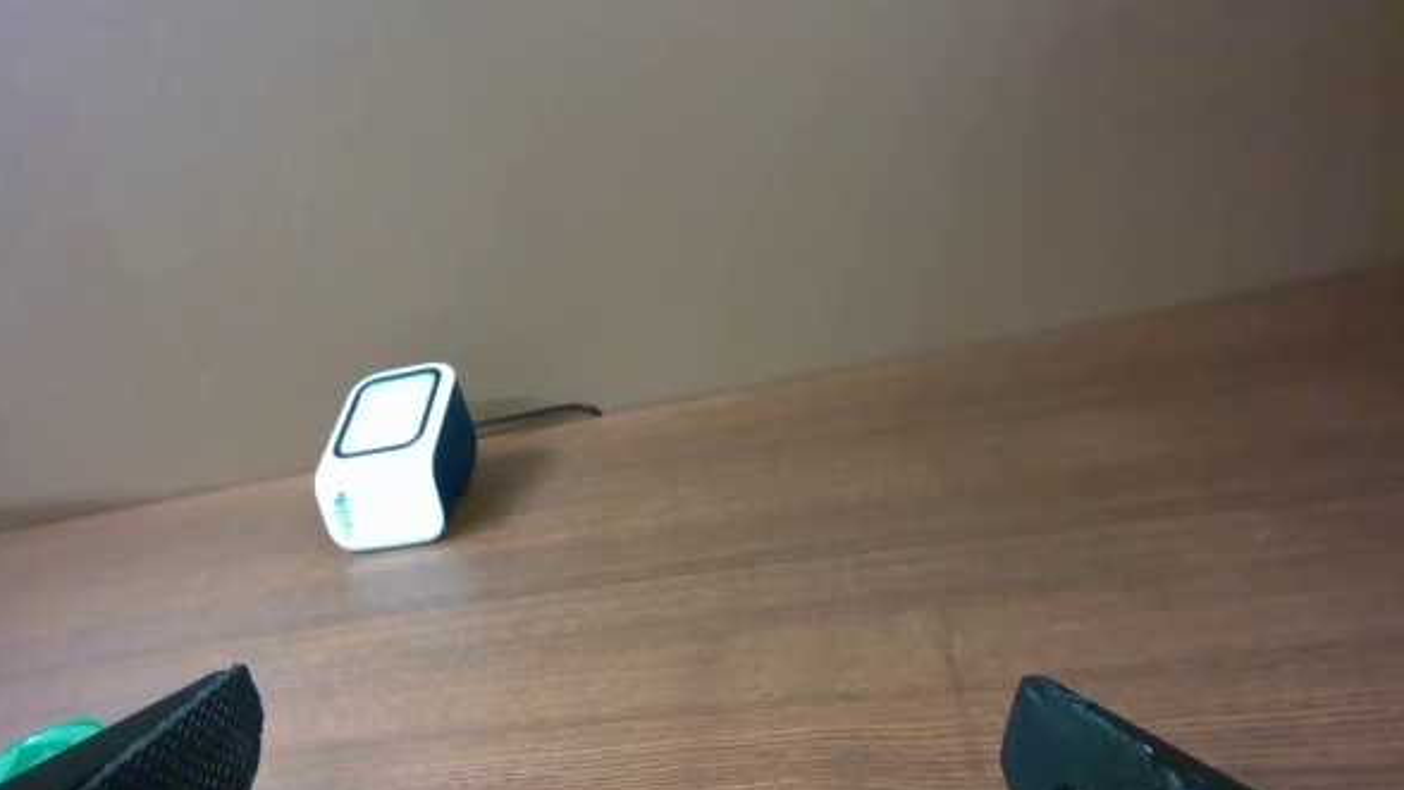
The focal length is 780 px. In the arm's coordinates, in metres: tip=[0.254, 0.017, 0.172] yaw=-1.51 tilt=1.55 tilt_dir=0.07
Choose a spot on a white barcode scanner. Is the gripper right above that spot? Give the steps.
White barcode scanner: pixel (397, 457)
Where the gripper would land: below the image
Error right in the image ~ -0.194 m
Error up in the image ~ 0.382 m
Image right, in the arm's axes = (cos(yaw), sin(yaw)) = (cos(-1.51), sin(-1.51)) = (0.061, -0.998)
Image up, in the arm's axes = (-sin(yaw), cos(yaw)) = (0.998, 0.061)
Move = error right * image right + error up * image up = -0.194 * (0.061, -0.998) + 0.382 * (0.998, 0.061) = (0.369, 0.217) m
Target = tip + move = (0.254, 0.017) + (0.369, 0.217) = (0.623, 0.234) m
Distance to move = sqrt(0.369**2 + 0.217**2) = 0.428 m
Lined up (within 0.02 m)? 0.428 >= 0.02, so no
